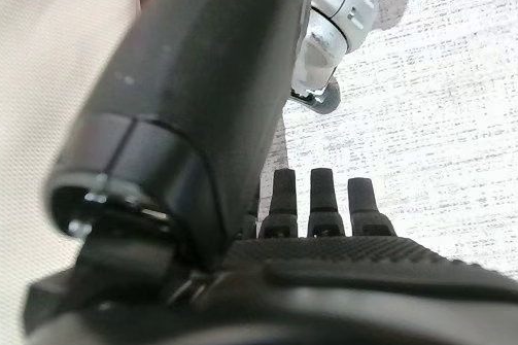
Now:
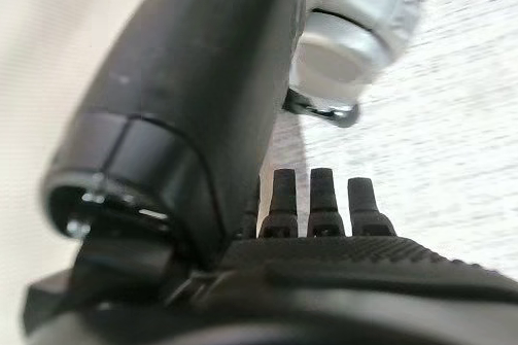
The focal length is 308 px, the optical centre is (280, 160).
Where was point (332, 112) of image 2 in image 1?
[310, 97]
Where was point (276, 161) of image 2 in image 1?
hidden
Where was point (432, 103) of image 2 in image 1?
[406, 94]
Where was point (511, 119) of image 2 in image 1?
[480, 114]
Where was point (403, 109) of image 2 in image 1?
[379, 99]
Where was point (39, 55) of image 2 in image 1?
[18, 18]
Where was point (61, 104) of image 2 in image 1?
[37, 68]
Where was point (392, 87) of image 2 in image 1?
[370, 76]
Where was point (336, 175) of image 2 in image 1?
[312, 160]
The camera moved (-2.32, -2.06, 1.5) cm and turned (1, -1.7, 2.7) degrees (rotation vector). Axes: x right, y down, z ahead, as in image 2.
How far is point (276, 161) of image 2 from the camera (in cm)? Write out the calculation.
In image 1: hidden, so can't triangulate
Estimated depth ≈ 57.5 cm
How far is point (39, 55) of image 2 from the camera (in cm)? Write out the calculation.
In image 1: (18, 18)
Lens distortion: small
Without the rotation = (18, 18) rotated by (-1, 1.7, -2.7) degrees = (29, 40)
Disparity in y = 40 − 55 = -15 px
Pixels from centre = 40 − 160 = -120 px
Depth = (focal length × move down − pixels from centre × move ahead) ÷ disparity = (308 × (-2.06) − (-120) × 1.5) ÷ (-15) = (-634.48 − (-180)) ÷ (-15) = -454.48 ÷ (-15) = 30.3 cm
